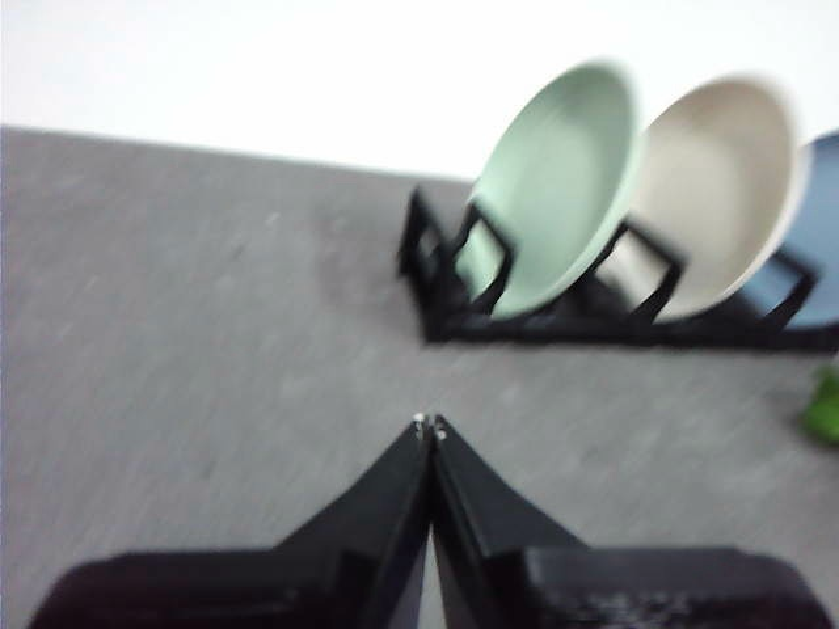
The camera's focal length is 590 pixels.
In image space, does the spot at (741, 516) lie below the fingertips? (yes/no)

Yes.

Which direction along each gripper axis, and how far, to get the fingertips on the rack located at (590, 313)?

Right by 0.142 metres, down by 0.111 metres, forward by 0.378 metres.

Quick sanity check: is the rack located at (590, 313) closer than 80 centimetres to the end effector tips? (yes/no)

Yes.

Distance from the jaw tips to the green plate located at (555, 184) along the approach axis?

Approx. 0.383 metres.

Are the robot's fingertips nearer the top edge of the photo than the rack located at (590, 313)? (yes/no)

No.

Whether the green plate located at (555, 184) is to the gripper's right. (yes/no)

Yes.

